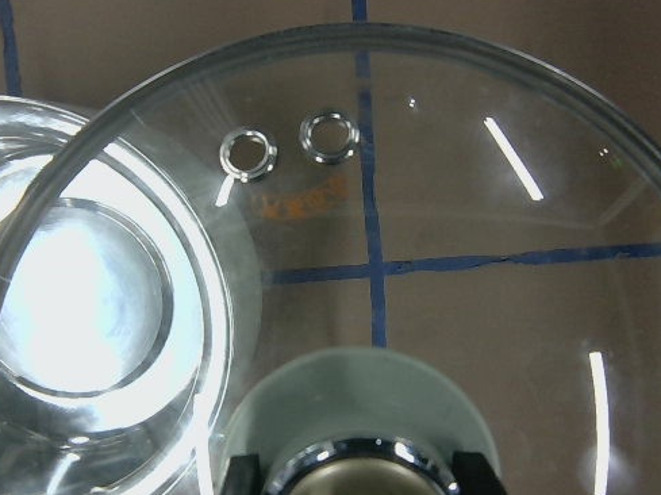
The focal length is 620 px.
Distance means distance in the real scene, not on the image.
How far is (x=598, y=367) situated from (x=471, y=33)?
250 mm

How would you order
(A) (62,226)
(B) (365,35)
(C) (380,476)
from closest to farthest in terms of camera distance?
(C) (380,476) < (B) (365,35) < (A) (62,226)

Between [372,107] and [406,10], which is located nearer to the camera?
[372,107]

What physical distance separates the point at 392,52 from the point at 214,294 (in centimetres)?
17.5

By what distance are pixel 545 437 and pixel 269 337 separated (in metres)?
0.211

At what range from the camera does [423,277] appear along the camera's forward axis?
44.9 cm

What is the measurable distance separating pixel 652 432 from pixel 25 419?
0.424 meters

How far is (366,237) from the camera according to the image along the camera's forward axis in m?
0.445

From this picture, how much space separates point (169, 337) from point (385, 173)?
0.181 metres

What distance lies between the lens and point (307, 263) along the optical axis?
1.464 ft

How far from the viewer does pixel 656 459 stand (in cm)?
45.1

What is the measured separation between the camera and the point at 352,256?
447mm

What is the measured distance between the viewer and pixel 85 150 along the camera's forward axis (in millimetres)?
200

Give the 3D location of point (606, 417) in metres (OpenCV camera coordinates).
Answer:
(0.196, 0.121, 0.447)

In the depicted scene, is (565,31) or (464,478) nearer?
(464,478)

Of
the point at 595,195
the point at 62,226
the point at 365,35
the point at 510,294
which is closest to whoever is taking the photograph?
the point at 365,35

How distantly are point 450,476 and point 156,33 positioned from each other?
381mm

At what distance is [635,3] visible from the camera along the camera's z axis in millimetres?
433

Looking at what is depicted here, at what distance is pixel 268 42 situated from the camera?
0.198 m

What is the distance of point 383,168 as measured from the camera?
426mm

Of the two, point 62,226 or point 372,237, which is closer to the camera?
point 62,226

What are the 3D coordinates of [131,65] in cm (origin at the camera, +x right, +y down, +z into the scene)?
(-13.7, -12.6, 43.0)

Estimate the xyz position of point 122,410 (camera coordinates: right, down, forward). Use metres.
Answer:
(-0.134, 0.105, 0.396)
